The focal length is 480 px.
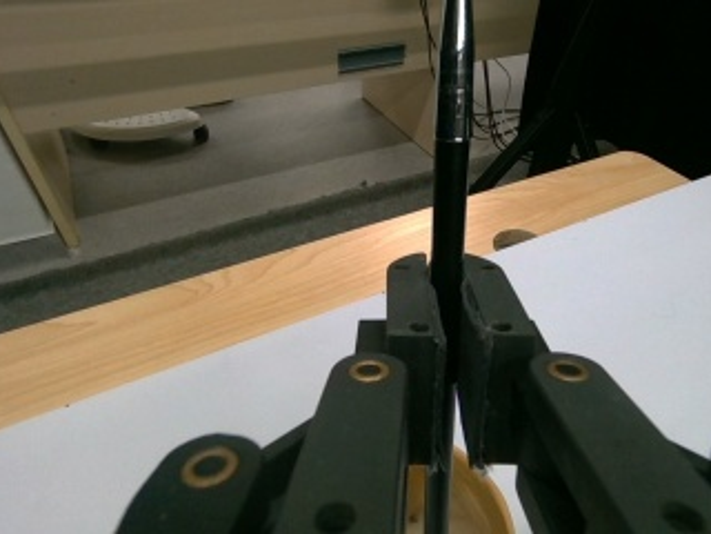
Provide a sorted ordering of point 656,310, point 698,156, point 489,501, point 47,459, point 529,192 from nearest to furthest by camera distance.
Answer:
point 489,501 → point 47,459 → point 656,310 → point 529,192 → point 698,156

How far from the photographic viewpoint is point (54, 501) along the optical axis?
0.240 metres

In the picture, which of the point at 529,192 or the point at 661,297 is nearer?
the point at 661,297

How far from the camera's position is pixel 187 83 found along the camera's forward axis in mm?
1220

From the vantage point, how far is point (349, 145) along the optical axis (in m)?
1.759

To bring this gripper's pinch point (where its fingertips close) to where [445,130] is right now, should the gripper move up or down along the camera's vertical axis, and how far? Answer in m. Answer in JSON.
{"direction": "up", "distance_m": 0.033}

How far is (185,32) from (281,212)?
52.6cm

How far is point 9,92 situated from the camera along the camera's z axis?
1.073 m

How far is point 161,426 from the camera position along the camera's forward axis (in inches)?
10.55

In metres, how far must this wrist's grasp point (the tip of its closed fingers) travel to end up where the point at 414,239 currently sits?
0.310

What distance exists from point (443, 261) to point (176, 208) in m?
1.487

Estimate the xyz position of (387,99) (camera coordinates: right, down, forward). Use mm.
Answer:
(128, -654, 1873)

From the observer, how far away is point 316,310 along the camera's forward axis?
35.7 cm

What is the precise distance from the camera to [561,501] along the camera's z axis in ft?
0.208

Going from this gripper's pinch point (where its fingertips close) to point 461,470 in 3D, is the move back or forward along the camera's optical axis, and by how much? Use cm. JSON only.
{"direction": "forward", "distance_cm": 6.0}

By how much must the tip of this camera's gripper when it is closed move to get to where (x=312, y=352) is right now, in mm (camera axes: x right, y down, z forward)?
(-45, 46, 190)

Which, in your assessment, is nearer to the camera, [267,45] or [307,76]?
[267,45]

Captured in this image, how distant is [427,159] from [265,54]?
2.215 ft

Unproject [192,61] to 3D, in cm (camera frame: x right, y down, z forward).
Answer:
(-39.0, -49.4, 118.6)

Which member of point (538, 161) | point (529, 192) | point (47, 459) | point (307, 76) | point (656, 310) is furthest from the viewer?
point (538, 161)

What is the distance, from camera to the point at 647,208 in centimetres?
42.1

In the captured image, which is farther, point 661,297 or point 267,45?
point 267,45

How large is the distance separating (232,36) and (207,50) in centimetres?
6.7

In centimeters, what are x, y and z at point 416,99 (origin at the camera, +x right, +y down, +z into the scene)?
(21.7, -59.2, 168.6)

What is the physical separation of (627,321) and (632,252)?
0.082 m

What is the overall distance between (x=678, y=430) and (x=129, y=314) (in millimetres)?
361

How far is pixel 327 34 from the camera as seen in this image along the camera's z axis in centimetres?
128.7
